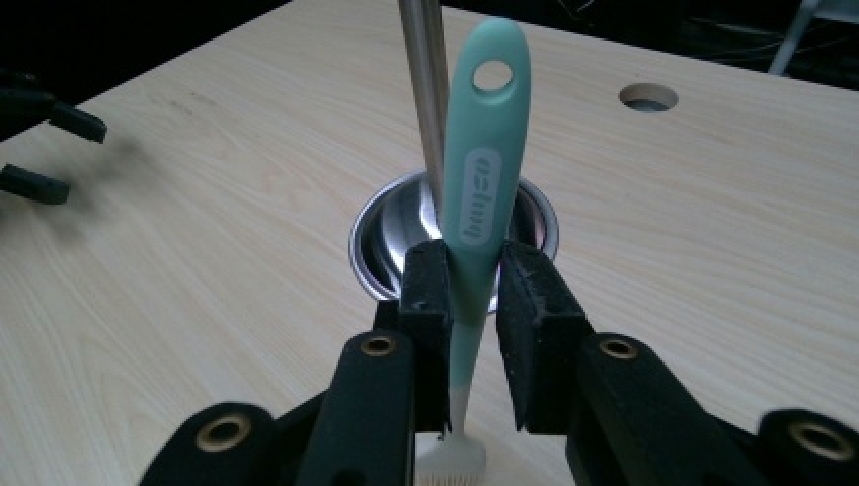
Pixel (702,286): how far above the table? It's 0.0 inches up.
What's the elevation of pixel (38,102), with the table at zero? Its height is 3.1 inches.
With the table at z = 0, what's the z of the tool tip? I'd estimate 5.8 inches.
